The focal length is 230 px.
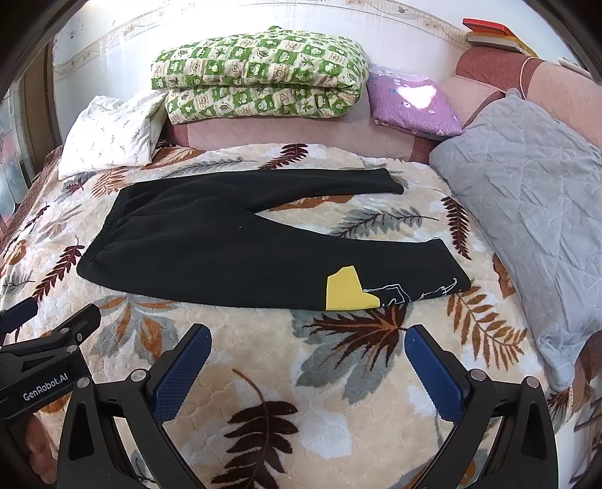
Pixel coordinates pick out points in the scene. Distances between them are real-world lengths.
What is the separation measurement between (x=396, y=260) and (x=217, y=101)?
49.5 cm

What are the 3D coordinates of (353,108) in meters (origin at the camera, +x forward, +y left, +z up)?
(0.487, -0.117, 0.381)

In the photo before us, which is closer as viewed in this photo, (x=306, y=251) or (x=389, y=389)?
(x=389, y=389)

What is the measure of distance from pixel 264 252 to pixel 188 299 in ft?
0.35

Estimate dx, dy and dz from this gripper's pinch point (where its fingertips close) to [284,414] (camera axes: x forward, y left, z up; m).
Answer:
(0.029, 0.020, -0.091)

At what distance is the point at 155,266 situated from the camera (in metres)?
0.24

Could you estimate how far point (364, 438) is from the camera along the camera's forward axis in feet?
0.47

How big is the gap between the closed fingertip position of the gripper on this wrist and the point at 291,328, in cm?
9.8

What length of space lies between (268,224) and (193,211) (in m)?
0.12

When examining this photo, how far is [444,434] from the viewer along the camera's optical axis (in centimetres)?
13.7

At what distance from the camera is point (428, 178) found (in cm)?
49.9

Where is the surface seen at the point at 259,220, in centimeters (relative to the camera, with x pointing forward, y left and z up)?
(31.3, 6.7, 5.4)

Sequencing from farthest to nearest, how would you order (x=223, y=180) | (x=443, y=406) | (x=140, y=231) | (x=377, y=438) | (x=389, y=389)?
(x=223, y=180) → (x=140, y=231) → (x=389, y=389) → (x=377, y=438) → (x=443, y=406)

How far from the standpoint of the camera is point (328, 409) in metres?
0.16

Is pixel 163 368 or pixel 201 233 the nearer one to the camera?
pixel 163 368

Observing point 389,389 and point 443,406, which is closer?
point 443,406

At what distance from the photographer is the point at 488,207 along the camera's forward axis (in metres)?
0.34

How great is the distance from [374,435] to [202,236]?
29.2 cm

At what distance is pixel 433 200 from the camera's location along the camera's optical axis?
426 mm

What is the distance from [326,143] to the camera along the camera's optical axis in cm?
53.7

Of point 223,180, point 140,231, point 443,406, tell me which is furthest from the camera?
point 223,180

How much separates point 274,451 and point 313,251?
0.736ft

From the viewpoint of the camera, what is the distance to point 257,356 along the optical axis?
0.642 feet

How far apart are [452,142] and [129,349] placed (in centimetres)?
72.6

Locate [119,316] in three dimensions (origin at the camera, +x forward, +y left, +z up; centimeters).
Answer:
(19.4, 21.5, -6.5)

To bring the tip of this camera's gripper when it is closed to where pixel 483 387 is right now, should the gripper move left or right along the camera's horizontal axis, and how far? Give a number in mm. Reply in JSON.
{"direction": "right", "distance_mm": 60}

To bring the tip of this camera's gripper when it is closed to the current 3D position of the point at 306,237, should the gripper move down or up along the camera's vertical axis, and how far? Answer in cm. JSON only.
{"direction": "up", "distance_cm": 6.5}
